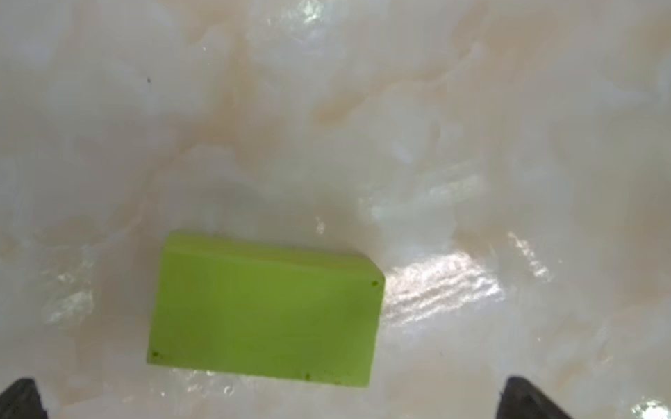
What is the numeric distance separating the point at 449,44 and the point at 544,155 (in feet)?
0.143

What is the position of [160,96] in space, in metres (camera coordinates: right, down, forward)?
(-0.048, -0.029, 0.120)

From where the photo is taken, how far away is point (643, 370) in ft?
0.568

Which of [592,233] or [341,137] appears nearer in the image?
[341,137]

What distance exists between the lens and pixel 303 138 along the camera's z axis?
0.132 metres

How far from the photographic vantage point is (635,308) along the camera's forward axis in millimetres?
167

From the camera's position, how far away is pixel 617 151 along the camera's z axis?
0.154 m

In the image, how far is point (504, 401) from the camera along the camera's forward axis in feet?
0.349

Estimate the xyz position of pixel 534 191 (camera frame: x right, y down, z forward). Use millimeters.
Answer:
(59, -6, 151)

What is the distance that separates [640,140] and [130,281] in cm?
15.7

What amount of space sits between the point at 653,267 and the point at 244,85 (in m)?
0.139

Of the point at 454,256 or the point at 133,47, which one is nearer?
the point at 133,47

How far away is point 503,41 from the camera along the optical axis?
0.138m

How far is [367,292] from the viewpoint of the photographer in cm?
12.7

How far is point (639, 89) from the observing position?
151 millimetres

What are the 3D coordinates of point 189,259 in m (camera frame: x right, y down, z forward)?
(-0.037, 0.011, 0.116)

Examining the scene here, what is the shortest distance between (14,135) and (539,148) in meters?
0.149

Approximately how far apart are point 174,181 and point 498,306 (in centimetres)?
10.4

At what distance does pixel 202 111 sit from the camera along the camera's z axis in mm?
123

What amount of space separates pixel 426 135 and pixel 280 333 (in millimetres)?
66

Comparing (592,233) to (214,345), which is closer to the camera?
(214,345)
